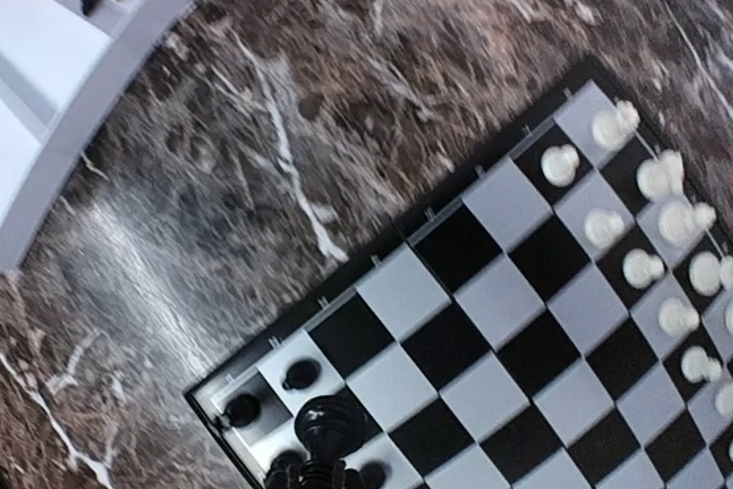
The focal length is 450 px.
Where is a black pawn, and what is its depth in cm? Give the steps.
Location: (305, 370)
Endpoints: (285, 374), (318, 374)
Size in pixels = 318 − 285 = 33 px
Physical size ≈ 1.6 cm
Distance = focal length × physical size ÷ size in pixels = 450 × 1.6 ÷ 33 = 21.8 cm
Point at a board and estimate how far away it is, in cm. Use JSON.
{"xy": [540, 426], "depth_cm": 18.6}
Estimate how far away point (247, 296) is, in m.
0.241
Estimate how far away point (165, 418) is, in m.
0.250
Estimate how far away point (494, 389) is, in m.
0.193
